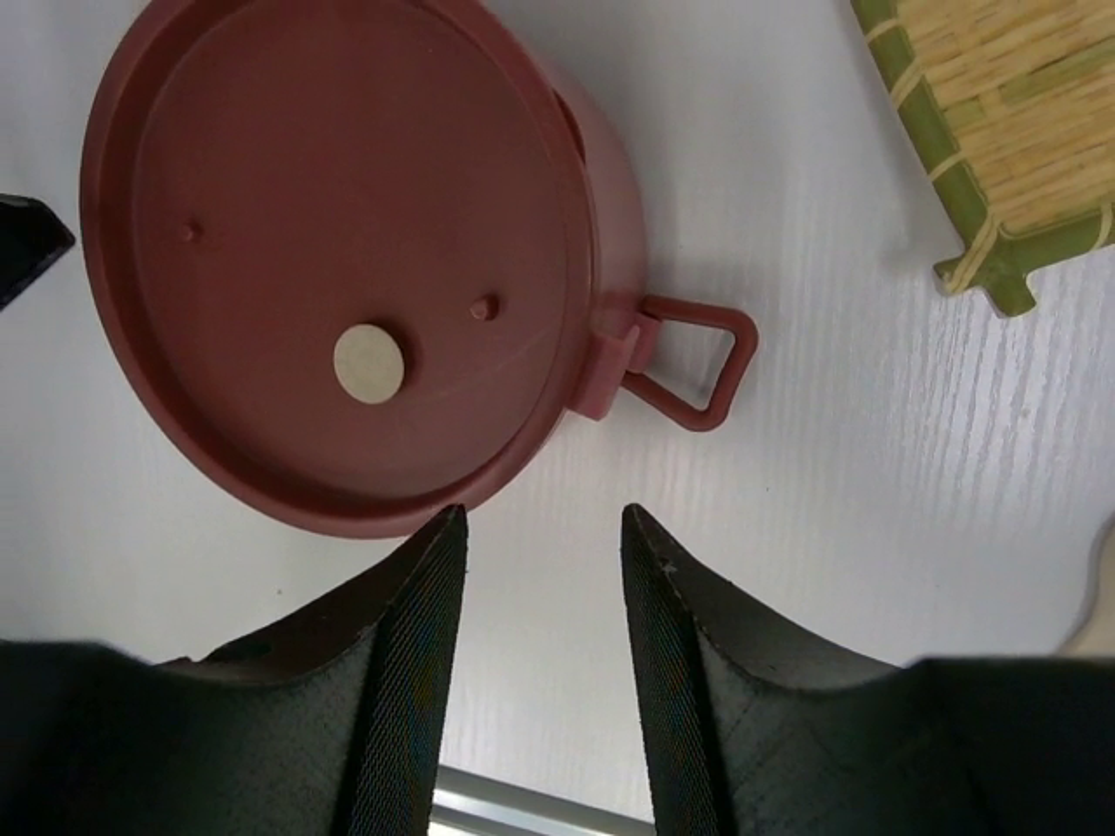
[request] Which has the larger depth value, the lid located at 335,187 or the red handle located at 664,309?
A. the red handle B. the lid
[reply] A.
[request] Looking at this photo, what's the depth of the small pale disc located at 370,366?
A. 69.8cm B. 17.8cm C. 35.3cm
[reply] B.
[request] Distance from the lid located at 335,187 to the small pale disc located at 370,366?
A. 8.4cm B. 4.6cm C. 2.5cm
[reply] B.
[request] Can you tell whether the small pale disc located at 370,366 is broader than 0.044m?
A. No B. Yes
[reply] A.
